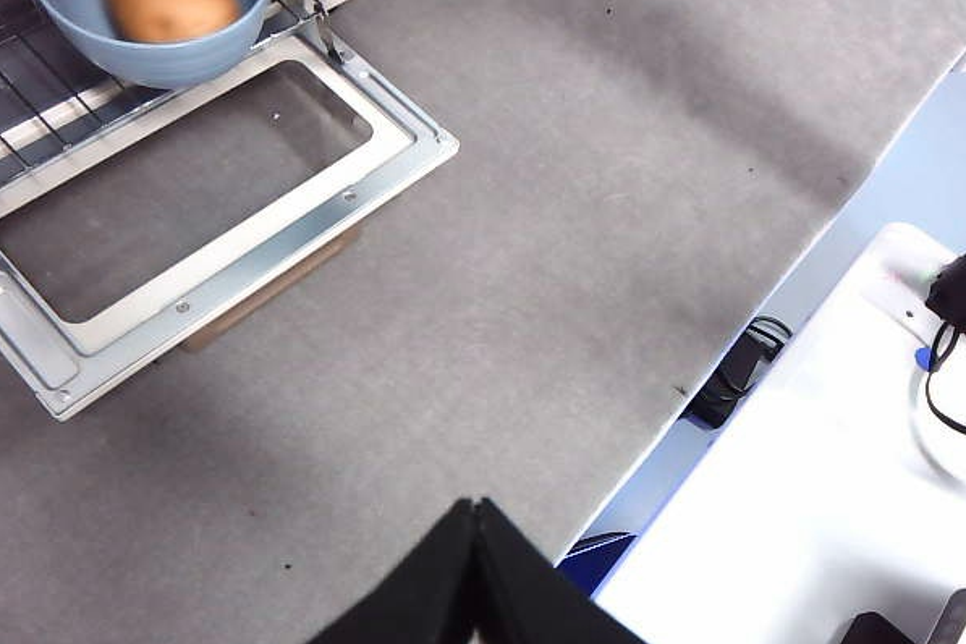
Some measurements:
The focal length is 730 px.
where's the potato from the tool tip, lateral vertical and depth
[a] right: 18.8 centimeters, then down: 11.7 centimeters, then forward: 36.7 centimeters
[b] left: 18.8 centimeters, then down: 11.7 centimeters, then forward: 36.7 centimeters
[c] right: 18.8 centimeters, then up: 11.7 centimeters, then forward: 36.7 centimeters
[d] left: 18.8 centimeters, then up: 11.7 centimeters, then forward: 36.7 centimeters
d
With 80 centimeters more along my pointing direction, would I still be short of the blue bowl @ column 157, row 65?
[a] Yes
[b] No
b
How far should the hand move laterally to line up with the blue bowl?
[a] right: 17.3 centimeters
[b] left: 17.3 centimeters
b
My hand camera: how far up or down to the blue bowl from my aim?
[a] up: 8.8 centimeters
[b] down: 8.8 centimeters
a
